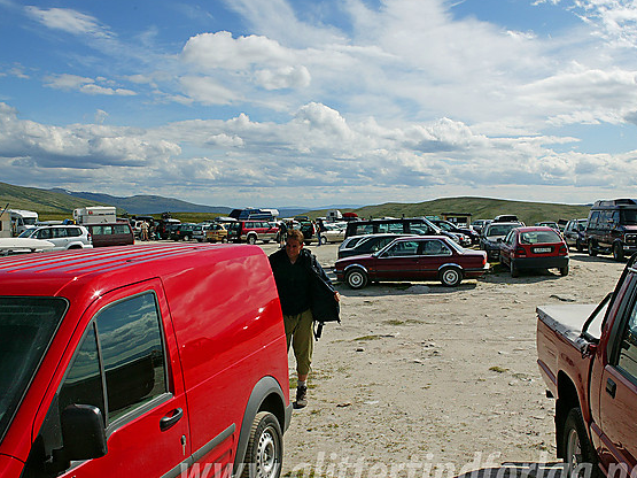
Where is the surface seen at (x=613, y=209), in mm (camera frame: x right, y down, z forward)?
(12919, -1264, 25791)

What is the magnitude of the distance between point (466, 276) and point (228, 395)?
15171 mm

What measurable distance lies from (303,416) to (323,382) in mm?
1450

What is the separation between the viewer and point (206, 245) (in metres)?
4.90

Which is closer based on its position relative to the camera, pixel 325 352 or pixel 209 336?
pixel 209 336

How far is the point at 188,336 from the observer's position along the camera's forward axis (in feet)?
11.5

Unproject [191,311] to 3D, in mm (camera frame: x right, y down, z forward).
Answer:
(-787, 452, 3607)

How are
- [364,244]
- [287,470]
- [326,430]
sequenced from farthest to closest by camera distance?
1. [364,244]
2. [326,430]
3. [287,470]

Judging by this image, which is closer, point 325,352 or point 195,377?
point 195,377

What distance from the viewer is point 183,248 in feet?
14.6

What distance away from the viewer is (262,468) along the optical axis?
441cm

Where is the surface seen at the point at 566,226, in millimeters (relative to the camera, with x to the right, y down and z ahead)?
(14978, -703, 35541)

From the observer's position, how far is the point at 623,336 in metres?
3.52

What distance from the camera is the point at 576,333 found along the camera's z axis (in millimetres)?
4490

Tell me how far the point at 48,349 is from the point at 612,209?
27334mm

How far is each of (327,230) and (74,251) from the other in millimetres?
40369

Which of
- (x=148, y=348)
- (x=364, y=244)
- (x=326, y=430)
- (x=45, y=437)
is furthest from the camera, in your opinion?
(x=364, y=244)

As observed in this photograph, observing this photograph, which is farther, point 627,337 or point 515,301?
point 515,301

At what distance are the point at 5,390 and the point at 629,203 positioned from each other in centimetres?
2755

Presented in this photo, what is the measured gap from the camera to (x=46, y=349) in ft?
8.39

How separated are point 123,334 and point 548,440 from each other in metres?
4.32

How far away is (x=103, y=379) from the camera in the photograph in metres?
2.81

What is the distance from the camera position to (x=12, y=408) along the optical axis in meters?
2.39
